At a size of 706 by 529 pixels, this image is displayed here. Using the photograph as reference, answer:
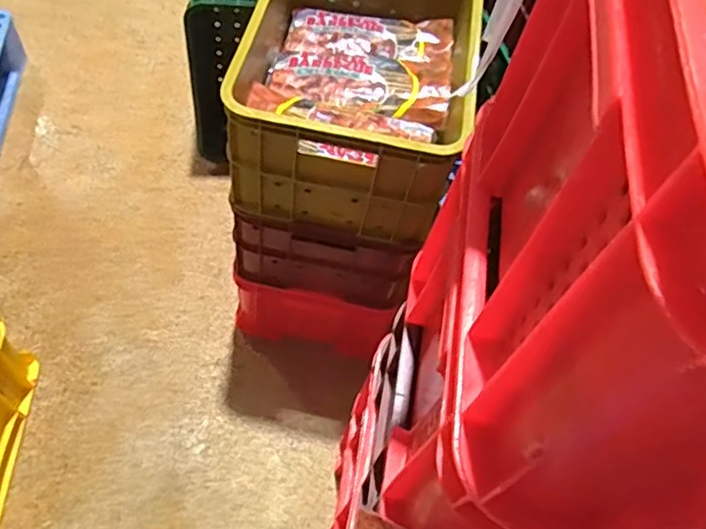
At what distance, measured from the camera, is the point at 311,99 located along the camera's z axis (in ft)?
3.23

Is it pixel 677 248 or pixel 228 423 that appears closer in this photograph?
pixel 677 248

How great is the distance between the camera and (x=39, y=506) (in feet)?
3.99

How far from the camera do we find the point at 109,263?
1.50 m

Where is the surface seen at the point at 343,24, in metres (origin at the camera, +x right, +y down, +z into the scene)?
(-0.019, -0.455, 1.149)

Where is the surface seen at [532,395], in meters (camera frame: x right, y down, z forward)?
(0.087, 0.064, 0.313)

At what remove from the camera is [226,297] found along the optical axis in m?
1.50

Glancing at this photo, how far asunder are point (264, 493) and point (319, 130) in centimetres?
81.2

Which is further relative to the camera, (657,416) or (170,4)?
(170,4)

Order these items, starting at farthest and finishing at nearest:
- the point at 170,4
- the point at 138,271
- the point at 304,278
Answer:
the point at 170,4 → the point at 138,271 → the point at 304,278

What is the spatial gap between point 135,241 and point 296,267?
593mm

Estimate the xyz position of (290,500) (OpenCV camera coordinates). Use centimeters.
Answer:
(-13.3, 48.6, 128.3)

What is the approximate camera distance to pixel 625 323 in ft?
0.78

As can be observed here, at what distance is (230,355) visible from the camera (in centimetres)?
142.5

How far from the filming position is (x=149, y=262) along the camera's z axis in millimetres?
1511

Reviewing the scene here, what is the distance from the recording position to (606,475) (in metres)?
0.31

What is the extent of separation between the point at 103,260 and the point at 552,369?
1.41m

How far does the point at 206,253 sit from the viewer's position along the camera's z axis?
5.086 ft

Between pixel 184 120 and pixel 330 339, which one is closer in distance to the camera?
pixel 330 339

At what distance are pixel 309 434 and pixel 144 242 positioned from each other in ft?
2.09

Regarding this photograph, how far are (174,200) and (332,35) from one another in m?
0.70

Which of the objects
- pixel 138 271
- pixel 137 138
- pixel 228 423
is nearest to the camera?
pixel 228 423

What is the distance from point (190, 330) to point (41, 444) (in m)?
0.39
